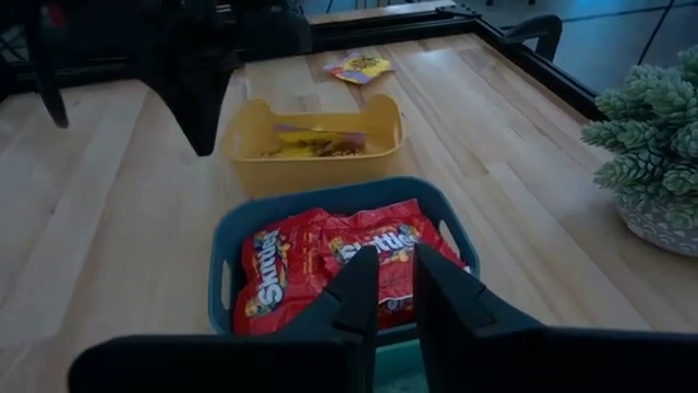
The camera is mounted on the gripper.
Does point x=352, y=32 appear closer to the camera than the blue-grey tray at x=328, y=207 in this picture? No
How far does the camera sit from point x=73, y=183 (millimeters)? Looks like 359mm.
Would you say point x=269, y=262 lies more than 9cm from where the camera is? Yes
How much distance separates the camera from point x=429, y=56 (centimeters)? 54.5cm or so.
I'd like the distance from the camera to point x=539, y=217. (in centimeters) 30.6cm, roughly.
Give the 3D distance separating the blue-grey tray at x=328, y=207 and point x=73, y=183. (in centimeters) Roughly 28.8cm.
